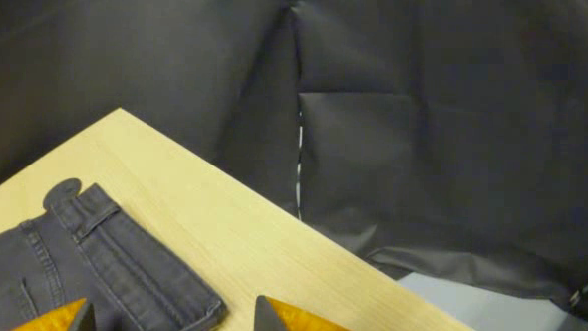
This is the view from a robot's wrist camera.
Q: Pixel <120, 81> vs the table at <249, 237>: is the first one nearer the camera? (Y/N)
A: N
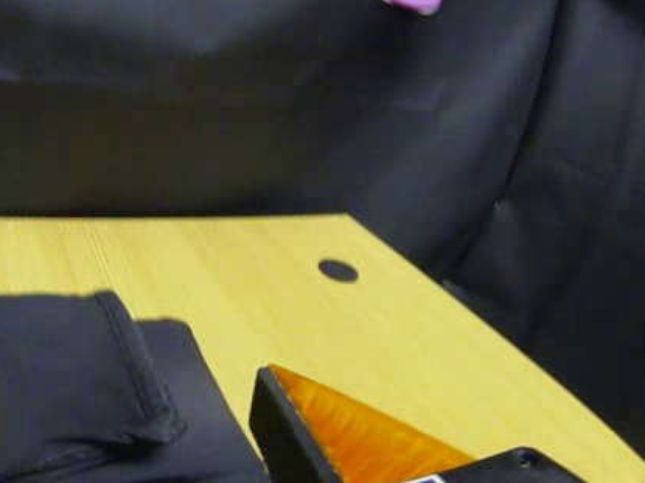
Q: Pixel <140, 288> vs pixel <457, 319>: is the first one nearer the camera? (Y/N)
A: Y
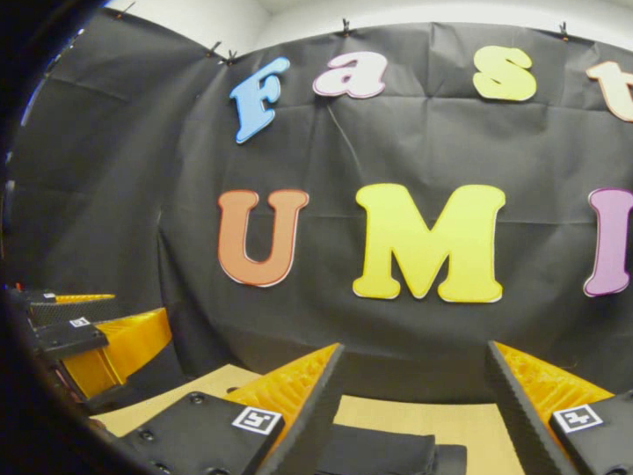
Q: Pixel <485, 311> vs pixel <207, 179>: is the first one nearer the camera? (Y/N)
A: Y
